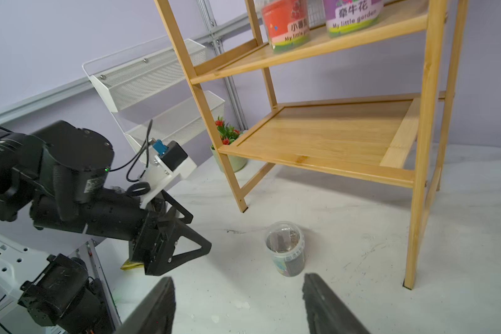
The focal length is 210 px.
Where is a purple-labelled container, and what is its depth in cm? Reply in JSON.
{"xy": [354, 3], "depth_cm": 20.6}
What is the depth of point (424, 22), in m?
0.150
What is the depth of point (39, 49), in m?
0.538
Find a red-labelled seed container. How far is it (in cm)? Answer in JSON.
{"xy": [281, 3], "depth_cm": 25.5}
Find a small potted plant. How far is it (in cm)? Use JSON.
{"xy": [229, 133], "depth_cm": 67.0}
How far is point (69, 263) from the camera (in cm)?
38.4
